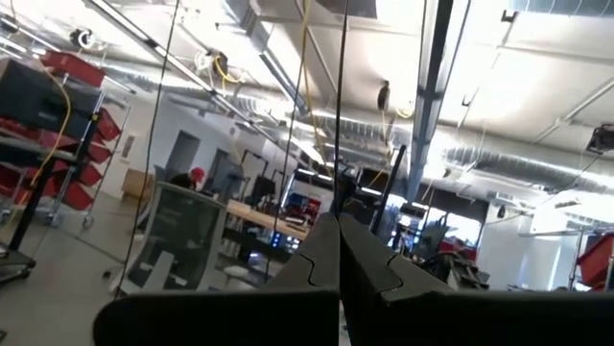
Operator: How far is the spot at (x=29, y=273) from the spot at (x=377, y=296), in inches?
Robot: ~127.3 inches
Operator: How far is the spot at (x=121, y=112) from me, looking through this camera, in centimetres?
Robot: ~380.4 centimetres
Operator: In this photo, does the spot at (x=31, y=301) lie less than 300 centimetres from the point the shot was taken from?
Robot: yes
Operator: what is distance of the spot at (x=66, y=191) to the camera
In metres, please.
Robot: ~3.430 metres
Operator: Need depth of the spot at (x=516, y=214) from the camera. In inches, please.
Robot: ~182.9 inches
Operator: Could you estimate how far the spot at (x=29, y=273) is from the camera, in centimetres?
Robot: ~235.4 centimetres
